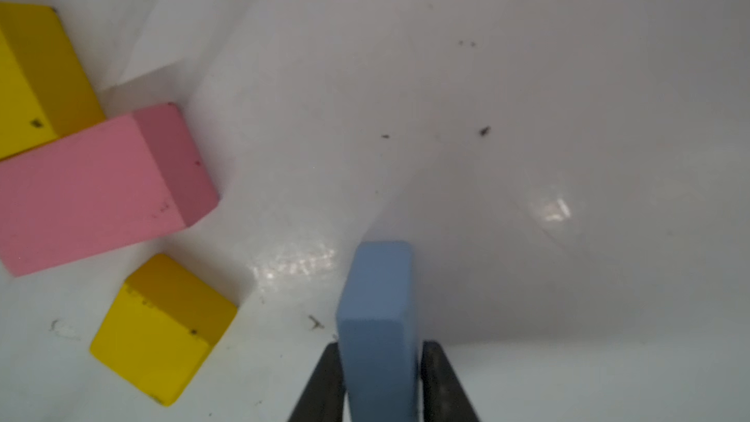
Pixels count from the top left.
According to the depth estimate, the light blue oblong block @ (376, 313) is 0.072 metres from the camera.
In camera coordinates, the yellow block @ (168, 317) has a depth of 0.095 metres.
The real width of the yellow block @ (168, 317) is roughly 0.029 metres.
